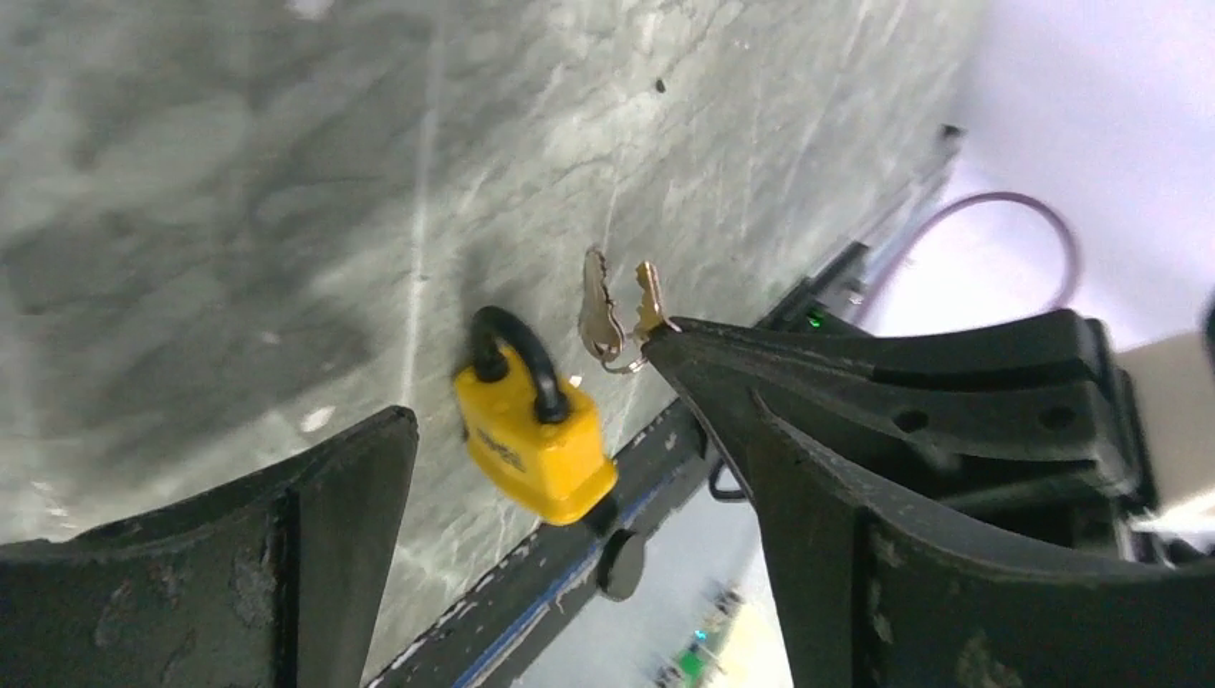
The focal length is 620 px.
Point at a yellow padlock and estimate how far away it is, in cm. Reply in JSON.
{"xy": [535, 437], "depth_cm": 17.0}
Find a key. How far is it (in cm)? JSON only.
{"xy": [599, 307], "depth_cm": 20.4}
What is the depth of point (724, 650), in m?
0.849
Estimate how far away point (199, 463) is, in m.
0.137
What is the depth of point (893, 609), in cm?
7.4
